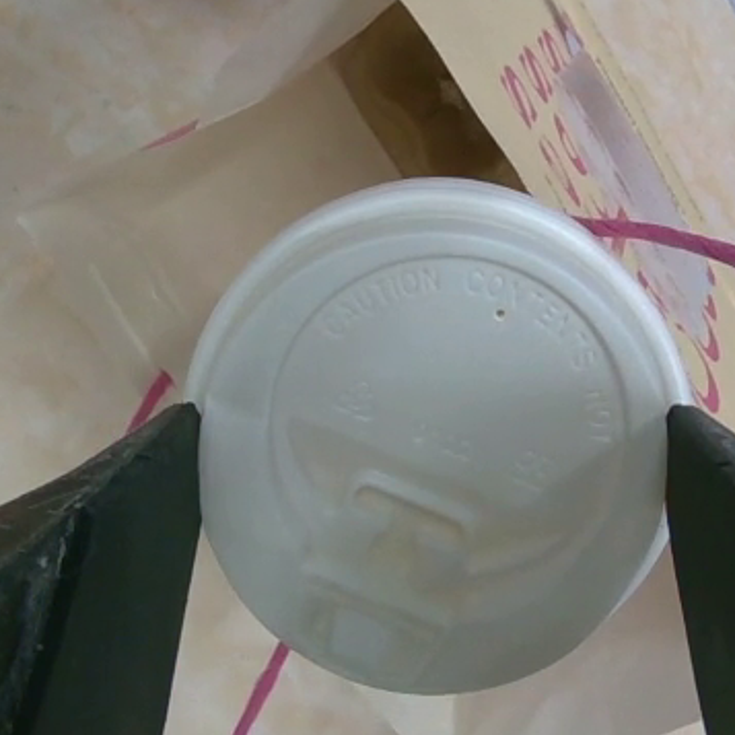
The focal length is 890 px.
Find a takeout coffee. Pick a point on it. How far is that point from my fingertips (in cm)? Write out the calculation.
Where the fingertips would meet: at (438, 419), depth ≈ 14.9 cm
Takeout coffee: at (433, 425), depth ≈ 14.3 cm
Ahead = object depth - fingertip depth = 14.3 - 14.9 = -0.6 cm
Right of the fingertips ≈ -0.1 cm
Down from the fingertips ≈ 0.0 cm
Total distance = √(ahead² + right² + down²) = √((-0.6)² + (-0.1)² + 0.0²) = 0.6 cm
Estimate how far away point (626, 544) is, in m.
0.143
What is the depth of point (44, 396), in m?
0.348
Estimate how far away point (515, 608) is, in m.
0.144
